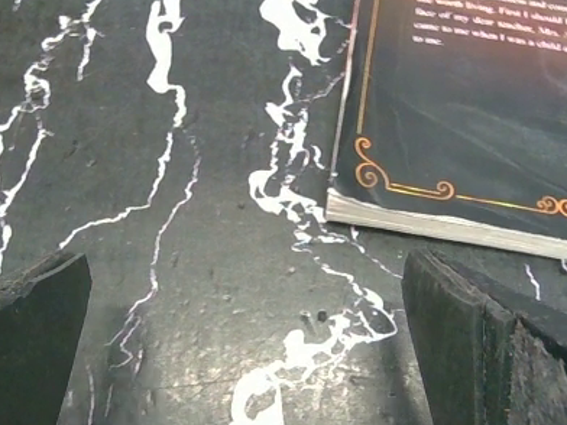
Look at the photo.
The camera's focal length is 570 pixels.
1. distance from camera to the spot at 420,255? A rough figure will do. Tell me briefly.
It's roughly 14 centimetres from the lens.
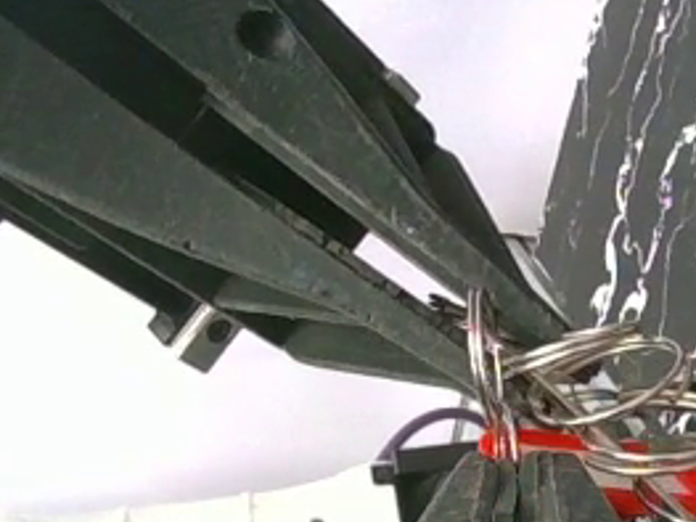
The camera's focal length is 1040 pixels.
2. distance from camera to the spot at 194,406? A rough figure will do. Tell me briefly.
It's roughly 80 centimetres from the lens.
